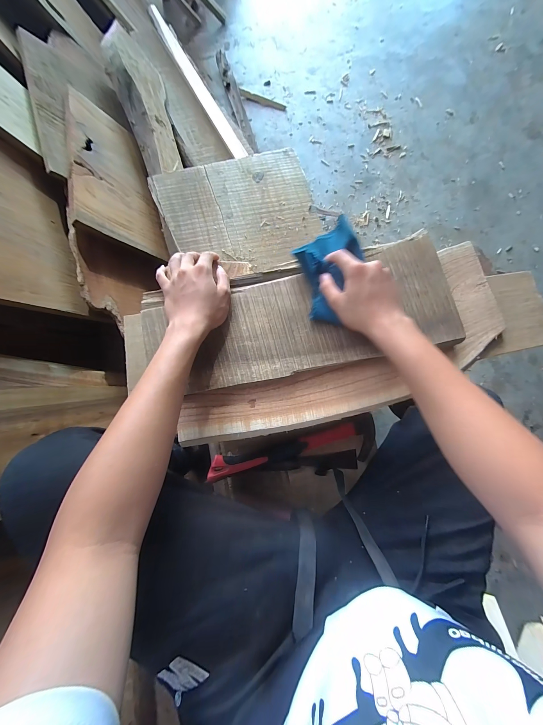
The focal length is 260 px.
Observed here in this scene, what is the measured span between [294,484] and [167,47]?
1.369 metres

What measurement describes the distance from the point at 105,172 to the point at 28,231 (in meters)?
0.240

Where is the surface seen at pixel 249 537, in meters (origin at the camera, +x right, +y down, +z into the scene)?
(-0.028, 0.228, 0.338)

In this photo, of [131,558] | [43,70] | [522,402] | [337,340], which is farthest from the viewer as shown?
[522,402]

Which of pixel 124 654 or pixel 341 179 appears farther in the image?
pixel 341 179

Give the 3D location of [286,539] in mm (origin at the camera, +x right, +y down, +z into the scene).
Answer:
(21, 244, 359)

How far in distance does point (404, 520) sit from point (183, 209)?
75.2 cm

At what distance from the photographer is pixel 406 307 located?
406 millimetres

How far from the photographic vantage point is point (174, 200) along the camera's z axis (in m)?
0.608

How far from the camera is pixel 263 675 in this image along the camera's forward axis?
279 mm

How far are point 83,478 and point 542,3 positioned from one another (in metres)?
2.546

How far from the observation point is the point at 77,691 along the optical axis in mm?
144

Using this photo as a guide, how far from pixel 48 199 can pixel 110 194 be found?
0.125m

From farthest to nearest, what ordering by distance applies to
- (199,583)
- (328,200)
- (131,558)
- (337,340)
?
(328,200)
(337,340)
(199,583)
(131,558)

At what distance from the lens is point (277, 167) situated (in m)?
0.638

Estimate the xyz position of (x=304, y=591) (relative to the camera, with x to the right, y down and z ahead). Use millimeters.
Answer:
(41, 284, 322)

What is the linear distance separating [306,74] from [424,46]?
1.834 feet

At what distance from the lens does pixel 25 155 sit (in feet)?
1.741

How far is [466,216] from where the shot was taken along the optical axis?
1.002 meters

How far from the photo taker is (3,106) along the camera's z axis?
514 millimetres

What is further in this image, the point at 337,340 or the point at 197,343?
the point at 337,340

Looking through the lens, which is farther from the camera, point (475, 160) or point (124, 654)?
point (475, 160)

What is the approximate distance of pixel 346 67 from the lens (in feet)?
3.755
